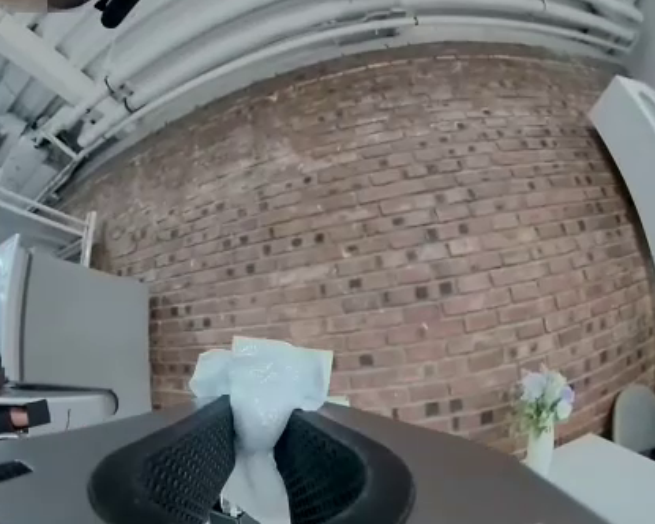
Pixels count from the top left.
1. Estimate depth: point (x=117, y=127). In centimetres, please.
88.3
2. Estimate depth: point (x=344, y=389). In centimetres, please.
68.1
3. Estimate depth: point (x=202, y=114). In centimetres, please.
104.7
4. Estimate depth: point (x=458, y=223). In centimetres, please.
77.6
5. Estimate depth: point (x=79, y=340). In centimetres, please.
41.6
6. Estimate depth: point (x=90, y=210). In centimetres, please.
101.1
